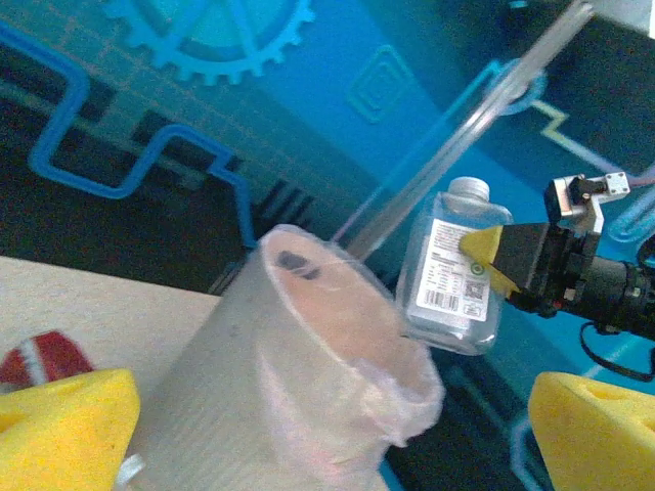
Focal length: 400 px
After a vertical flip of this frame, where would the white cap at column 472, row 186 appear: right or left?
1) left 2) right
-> 2)
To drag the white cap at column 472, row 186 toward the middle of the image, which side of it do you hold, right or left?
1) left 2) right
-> 1)
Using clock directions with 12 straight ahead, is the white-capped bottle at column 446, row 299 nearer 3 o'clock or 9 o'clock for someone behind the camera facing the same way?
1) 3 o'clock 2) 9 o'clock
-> 1)
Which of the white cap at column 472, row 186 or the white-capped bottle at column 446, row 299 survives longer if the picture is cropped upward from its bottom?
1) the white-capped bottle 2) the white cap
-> 2)
